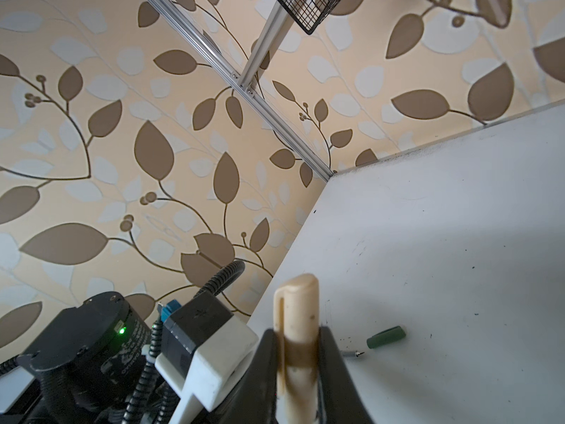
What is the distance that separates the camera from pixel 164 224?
2.272ft

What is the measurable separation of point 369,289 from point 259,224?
1.524 ft

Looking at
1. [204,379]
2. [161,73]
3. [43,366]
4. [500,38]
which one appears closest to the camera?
[204,379]

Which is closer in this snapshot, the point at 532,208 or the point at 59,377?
the point at 59,377

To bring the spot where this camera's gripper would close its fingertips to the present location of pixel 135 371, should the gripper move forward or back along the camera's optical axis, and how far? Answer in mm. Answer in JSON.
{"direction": "forward", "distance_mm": 91}

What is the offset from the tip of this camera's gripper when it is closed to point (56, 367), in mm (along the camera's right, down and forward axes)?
(-147, 44, 67)

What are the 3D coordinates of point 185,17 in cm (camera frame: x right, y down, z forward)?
(-28.9, -54.5, 71.2)

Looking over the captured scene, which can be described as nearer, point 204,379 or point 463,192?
point 204,379

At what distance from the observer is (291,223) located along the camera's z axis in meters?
0.86

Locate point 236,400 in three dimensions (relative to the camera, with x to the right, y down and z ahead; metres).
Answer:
(-0.012, 0.047, 0.065)

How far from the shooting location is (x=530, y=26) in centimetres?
31.1

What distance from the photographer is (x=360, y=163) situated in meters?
0.76

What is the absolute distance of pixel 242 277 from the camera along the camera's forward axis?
77.6 centimetres

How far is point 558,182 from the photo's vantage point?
0.27 m

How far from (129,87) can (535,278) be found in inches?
35.49

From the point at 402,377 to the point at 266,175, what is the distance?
0.65m

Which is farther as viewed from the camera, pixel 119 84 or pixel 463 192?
pixel 119 84

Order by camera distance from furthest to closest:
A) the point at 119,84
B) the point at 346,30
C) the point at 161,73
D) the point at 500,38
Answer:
the point at 161,73 → the point at 119,84 → the point at 346,30 → the point at 500,38

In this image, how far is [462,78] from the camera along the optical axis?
40.8cm

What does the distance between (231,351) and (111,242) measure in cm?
65.8

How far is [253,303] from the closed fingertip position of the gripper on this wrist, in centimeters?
73.6

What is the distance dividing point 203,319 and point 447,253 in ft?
1.14

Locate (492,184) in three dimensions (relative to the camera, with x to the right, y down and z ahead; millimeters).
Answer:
(320, -39, 342)

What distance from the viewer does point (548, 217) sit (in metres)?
0.26

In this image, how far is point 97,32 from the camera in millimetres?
645

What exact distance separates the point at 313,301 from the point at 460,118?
22.14 inches

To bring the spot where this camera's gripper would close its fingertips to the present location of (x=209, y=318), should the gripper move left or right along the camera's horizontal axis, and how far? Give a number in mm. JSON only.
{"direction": "left", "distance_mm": 46}
